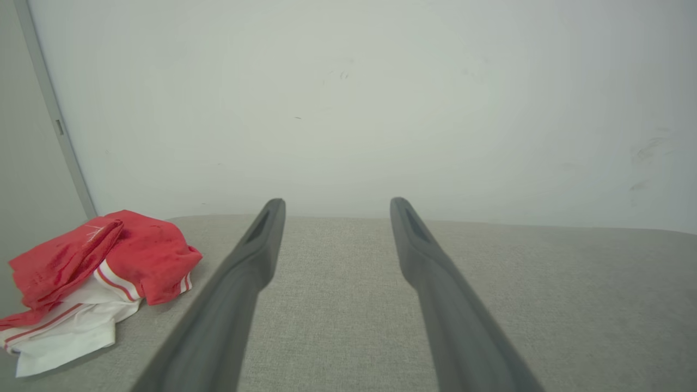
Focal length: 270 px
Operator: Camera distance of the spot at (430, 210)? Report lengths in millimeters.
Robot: 689
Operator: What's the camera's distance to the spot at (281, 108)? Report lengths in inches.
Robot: 24.1
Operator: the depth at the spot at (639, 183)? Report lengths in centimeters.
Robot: 63.0
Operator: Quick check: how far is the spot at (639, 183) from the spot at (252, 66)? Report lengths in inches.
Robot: 38.9
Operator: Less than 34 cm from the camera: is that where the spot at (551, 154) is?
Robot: No
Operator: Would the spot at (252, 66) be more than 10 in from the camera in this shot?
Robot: Yes
